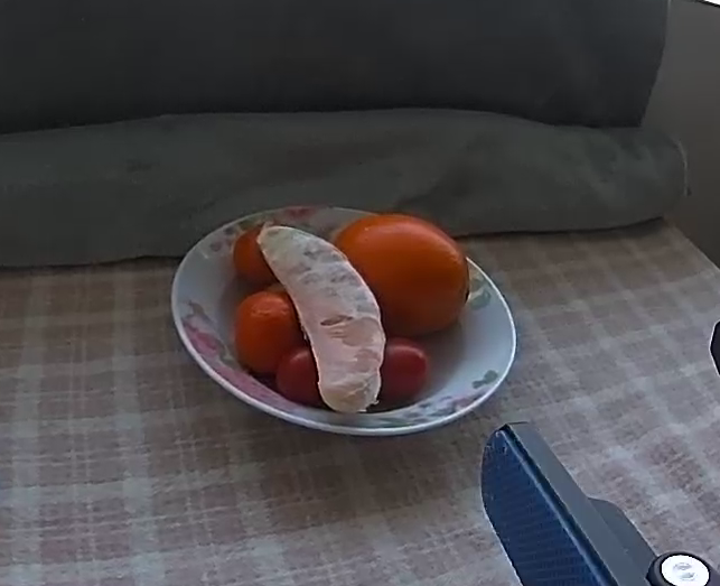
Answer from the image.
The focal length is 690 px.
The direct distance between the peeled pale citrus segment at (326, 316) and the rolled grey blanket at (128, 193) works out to 14.9 cm.
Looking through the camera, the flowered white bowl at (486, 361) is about 34.6 cm away.
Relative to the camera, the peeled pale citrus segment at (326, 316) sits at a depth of 31.8 cm.
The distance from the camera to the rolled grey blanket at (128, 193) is 37.8 cm.
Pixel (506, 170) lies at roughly 47.8 cm from the camera.
